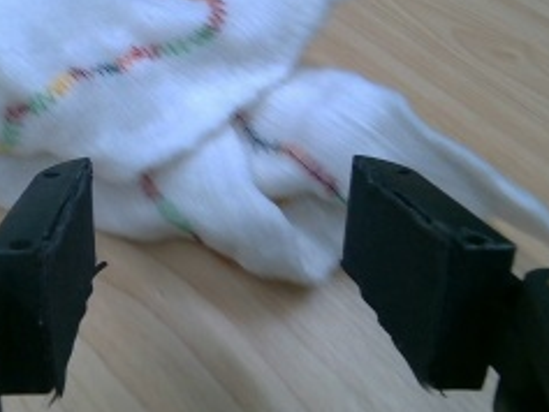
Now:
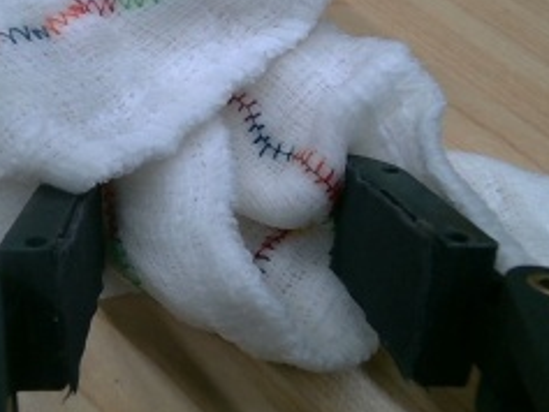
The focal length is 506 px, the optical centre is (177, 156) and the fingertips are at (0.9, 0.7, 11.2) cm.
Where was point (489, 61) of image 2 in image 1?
[410, 91]
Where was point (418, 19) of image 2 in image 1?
[361, 62]
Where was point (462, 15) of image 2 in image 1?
[392, 59]
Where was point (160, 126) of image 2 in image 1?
[185, 134]
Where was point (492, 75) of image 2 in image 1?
[412, 101]
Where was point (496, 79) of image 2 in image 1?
[416, 104]
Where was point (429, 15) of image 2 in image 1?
[369, 59]
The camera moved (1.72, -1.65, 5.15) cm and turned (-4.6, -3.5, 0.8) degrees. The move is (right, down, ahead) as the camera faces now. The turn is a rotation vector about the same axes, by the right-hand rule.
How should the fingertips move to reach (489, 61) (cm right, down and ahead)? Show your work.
Match in image 1: (410, 91)
Lens distortion: small
With the camera's turn undone = (410, 91) rotated by (4.6, 3.5, -0.8) degrees = (451, 43)
Parallax in x = 451 - 489 = -38 px
Pixels from centre = 451 - 177 = 274 px
Depth = (focal length * move right - pixels from centre * move ahead) / parallax = (506 * 1.72 - 274 * 5.15) / (-38) = (870.32 - 1411.1) / (-38) = -540.78 / (-38) = 14.2 cm
Right of the camera = (x - centre x) * depth / focal length = (489 - 177) * 14.2 / 506 = 8.8 cm
Down from the camera = (y - centre y) * depth / focal length = (61 - 156) * 14.2 / 506 = -2.7 cm
From the fingertips = (right, down, depth) - fingertips = (8.8, -2.7, 14.2) - (0.9, 0.7, 11.2) = (7.9, -3.4, 3.0) cm
Would closing now pinch that exact spot? no
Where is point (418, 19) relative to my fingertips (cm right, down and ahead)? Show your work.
Match in image 1: (361, 62)
Lens distortion: small
With the camera's turn undone = (361, 62) rotated by (4.6, 3.5, -0.8) degrees = (399, 13)
Parallax in x = 399 - 418 = -19 px
Pixels from centre = 399 - 177 = 222 px
Depth = (focal length * move right - pixels from centre * move ahead) / parallax = (506 * 1.72 - 222 * 5.15) / (-19) = (870.32 - 1143.3) / (-19) = -272.98 / (-19) = 14.4 cm
Right of the camera = (x - centre x) * depth / focal length = (418 - 177) * 14.4 / 506 = 6.9 cm
Down from the camera = (y - centre y) * depth / focal length = (19 - 156) * 14.4 / 506 = -3.9 cm
From the fingertips = (right, down, depth) - fingertips = (6.9, -3.9, 14.4) - (0.9, 0.7, 11.2) = (6.0, -4.6, 3.2) cm
Would closing now pinch that exact spot? no
